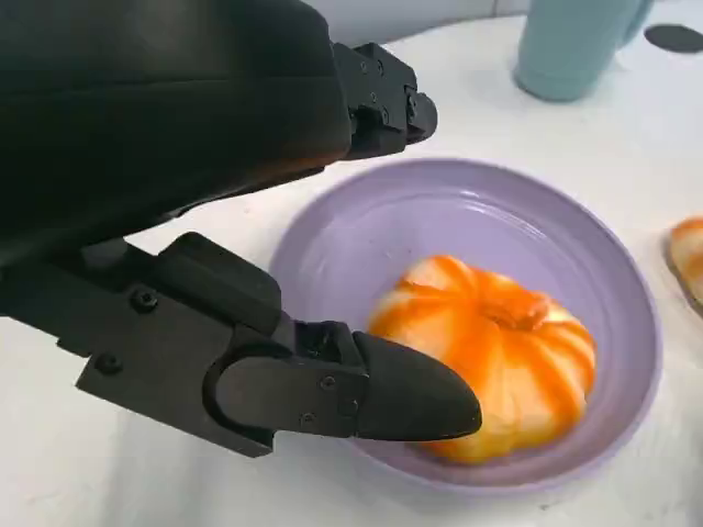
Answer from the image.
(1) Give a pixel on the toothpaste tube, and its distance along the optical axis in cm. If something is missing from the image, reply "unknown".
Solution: unknown
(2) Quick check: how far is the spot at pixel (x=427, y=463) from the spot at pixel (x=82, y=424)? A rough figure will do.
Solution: 18cm.
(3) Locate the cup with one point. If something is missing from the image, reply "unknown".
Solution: (x=570, y=43)
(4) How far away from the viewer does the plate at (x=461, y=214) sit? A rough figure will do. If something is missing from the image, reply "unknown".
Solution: 30cm.
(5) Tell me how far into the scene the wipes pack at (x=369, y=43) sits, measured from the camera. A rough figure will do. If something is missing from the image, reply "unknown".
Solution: unknown
